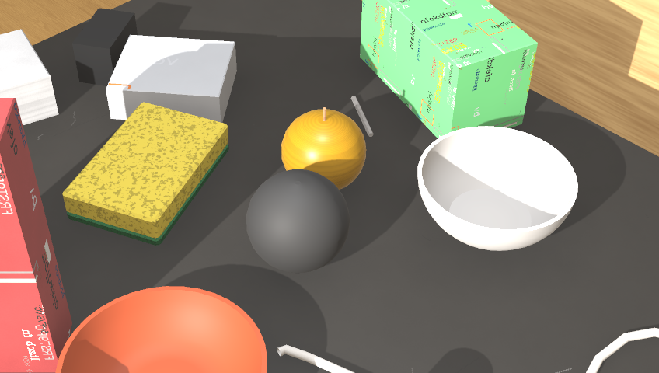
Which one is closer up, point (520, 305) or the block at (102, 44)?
point (520, 305)
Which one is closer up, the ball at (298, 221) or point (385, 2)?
the ball at (298, 221)
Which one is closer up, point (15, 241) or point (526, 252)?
point (15, 241)
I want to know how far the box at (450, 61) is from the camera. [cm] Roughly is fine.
69 cm
